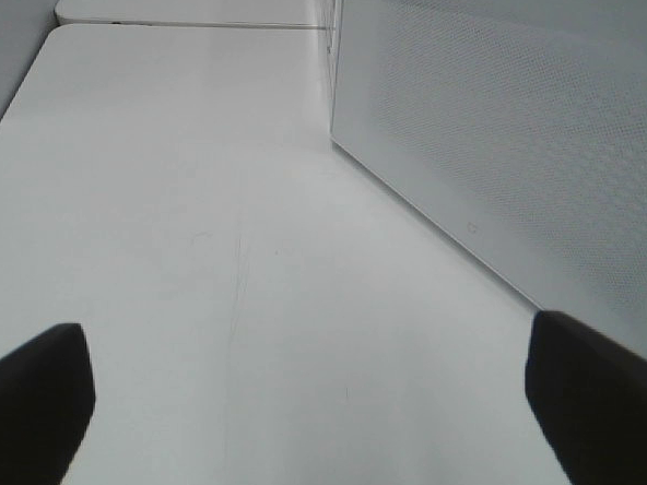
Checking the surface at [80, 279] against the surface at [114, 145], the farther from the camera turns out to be the surface at [114, 145].
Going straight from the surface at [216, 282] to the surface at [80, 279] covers 4.2in.
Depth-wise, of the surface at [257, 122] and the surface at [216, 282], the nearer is the surface at [216, 282].
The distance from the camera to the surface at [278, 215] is 19.0in.
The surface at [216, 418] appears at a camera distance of 14.3in.
